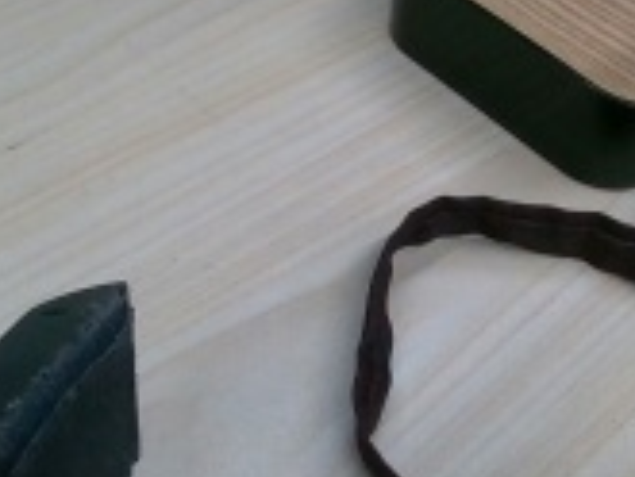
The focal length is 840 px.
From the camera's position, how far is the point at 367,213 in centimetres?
21.3

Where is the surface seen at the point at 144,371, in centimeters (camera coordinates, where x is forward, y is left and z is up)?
(18.4, 3.8, -2.9)

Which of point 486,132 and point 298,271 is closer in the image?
point 298,271

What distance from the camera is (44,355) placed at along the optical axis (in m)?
0.080

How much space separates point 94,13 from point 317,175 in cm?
9.3

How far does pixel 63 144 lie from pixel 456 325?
11.4cm

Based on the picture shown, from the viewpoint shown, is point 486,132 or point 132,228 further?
point 486,132

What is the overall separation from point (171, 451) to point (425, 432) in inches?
2.11

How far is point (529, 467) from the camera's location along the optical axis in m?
0.172

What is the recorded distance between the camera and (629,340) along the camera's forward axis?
192mm

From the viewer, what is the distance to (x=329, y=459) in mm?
172

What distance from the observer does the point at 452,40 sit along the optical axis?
9.14 inches

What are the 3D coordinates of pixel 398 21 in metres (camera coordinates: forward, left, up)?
(0.247, -0.024, 0.063)

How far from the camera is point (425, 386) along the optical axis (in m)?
0.183

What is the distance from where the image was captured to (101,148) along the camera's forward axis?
0.737 ft

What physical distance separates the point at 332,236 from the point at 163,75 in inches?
2.94

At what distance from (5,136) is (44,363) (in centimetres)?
16.3

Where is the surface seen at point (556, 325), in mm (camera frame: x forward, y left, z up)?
(194, -56, -21)

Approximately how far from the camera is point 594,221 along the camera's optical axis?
208mm

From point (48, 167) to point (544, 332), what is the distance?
0.132 m
